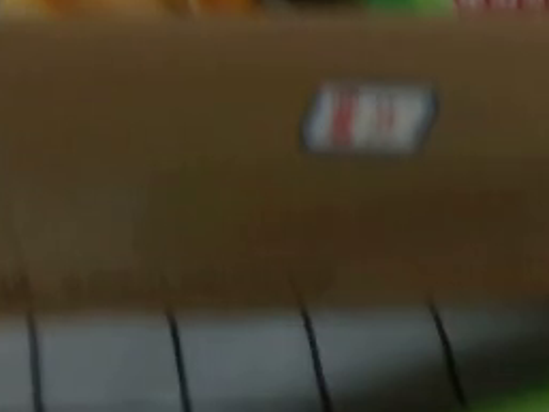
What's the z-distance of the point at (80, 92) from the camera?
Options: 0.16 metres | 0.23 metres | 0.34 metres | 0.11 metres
0.34 metres

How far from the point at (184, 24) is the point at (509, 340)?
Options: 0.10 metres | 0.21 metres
0.21 metres

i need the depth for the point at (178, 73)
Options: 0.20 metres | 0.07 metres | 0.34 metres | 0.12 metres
0.34 metres

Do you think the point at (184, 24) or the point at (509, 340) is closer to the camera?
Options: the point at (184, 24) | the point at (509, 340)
the point at (184, 24)

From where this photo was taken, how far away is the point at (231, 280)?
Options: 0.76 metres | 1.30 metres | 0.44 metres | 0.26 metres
0.44 metres

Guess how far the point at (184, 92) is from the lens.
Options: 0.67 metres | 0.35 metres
0.35 metres

